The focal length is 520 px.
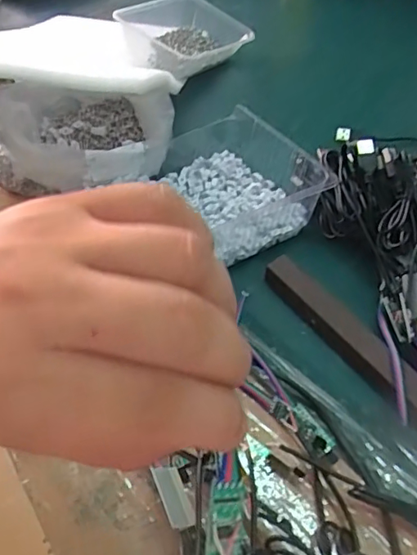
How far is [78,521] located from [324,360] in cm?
19.2

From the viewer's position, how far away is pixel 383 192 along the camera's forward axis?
1.374 ft

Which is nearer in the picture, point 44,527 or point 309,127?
point 44,527

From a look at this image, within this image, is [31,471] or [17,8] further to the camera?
[17,8]

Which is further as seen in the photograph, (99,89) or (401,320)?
(99,89)

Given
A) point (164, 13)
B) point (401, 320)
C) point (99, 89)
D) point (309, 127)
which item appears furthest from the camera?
point (164, 13)

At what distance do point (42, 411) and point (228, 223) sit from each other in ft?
1.055

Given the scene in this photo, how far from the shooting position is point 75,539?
29.1cm

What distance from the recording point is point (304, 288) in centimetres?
39.9

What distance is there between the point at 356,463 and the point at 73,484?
17.1cm

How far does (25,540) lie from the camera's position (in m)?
0.286

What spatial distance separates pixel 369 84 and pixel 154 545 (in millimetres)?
524

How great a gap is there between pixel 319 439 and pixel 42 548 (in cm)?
16.7

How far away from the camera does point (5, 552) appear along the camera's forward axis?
0.930 feet

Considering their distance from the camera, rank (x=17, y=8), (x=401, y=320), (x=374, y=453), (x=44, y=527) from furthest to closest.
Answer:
(x=17, y=8), (x=401, y=320), (x=374, y=453), (x=44, y=527)

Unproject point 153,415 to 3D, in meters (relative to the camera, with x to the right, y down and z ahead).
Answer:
(-0.015, 0.036, 0.139)

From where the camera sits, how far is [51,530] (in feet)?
0.962

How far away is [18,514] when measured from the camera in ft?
0.966

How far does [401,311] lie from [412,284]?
2.1 cm

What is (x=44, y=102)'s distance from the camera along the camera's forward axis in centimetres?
48.8

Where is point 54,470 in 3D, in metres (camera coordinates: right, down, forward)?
(-0.093, 0.115, 0.314)

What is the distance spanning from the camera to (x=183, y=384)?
0.142 metres

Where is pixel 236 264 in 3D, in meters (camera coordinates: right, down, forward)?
(0.022, -0.011, 0.422)
